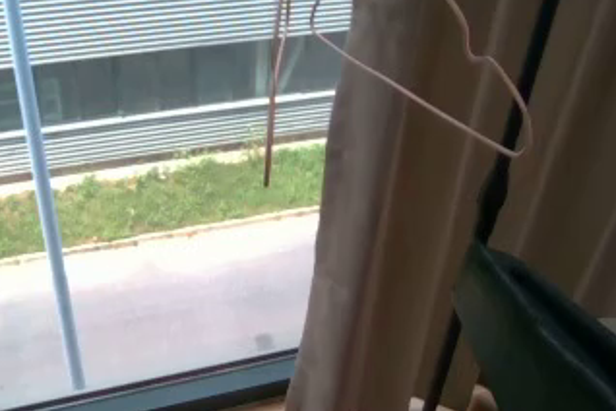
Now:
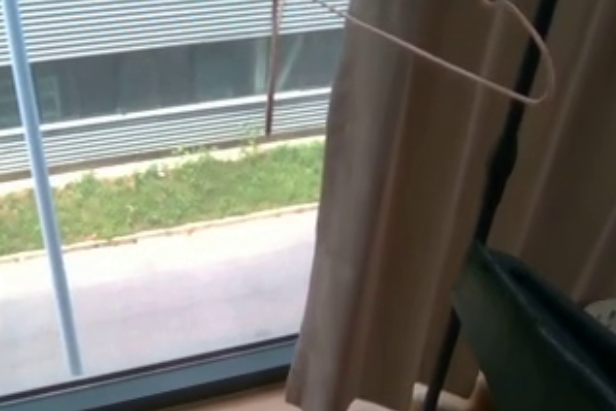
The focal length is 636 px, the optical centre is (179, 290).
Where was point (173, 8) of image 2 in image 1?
[170, 12]
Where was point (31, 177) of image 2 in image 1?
[33, 179]
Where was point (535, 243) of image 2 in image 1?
[532, 255]
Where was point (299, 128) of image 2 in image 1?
[300, 131]
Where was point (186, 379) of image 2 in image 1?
[187, 383]
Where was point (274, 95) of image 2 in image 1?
[275, 100]
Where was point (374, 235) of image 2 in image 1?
[376, 242]
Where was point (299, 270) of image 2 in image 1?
[300, 275]
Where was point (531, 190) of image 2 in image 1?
[536, 199]
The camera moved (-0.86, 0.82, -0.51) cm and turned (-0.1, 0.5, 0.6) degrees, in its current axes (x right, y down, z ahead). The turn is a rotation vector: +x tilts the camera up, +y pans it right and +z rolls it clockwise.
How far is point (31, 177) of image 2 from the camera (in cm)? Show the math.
In image 1: (33, 179)
Lens distortion: small
With the camera's turn undone = (33, 179) rotated by (0.1, -0.5, -0.6) degrees = (26, 179)
Shift in x = 26 - 31 = -5 px, too small to triangulate
Depth by eye ≈ 130.2 cm
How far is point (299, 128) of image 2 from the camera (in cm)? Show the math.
In image 1: (300, 131)
Lens distortion: small
With the camera's turn undone = (300, 131) rotated by (0.1, -0.5, -0.6) degrees = (293, 129)
Shift in x = 293 - 299 = -6 px, too small to triangulate
Depth by eye ≈ 139.7 cm
